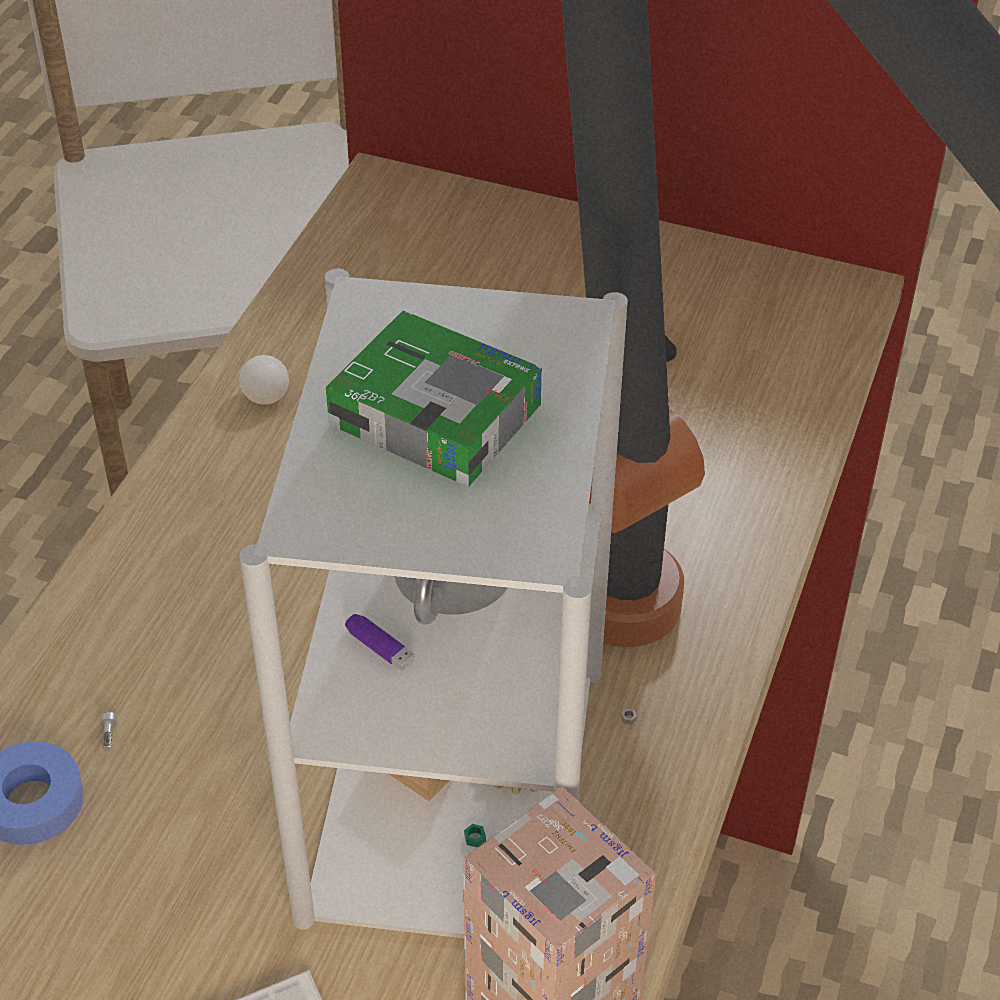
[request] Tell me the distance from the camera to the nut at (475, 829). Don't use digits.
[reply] one hundred twenty-one centimetres
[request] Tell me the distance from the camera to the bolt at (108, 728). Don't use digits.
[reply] one hundred twenty-six centimetres
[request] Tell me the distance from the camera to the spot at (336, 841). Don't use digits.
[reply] one hundred twenty centimetres
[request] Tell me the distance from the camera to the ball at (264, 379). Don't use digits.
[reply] one hundred forty-seven centimetres
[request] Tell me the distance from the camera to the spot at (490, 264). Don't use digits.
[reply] one hundred sixty-three centimetres
